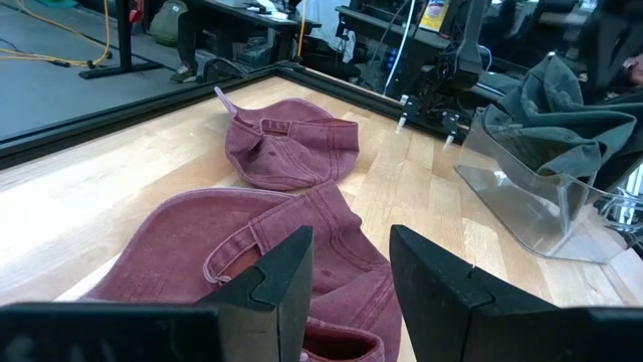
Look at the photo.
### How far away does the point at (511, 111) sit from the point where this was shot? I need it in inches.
~18.8 inches

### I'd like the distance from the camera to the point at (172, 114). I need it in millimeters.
~458 millimeters

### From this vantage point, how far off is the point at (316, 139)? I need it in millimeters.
~466 millimeters

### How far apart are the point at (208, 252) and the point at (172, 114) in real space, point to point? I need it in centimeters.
~28.0 centimeters

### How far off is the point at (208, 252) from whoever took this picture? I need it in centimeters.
~25.9 centimeters

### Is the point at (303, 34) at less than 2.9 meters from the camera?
yes

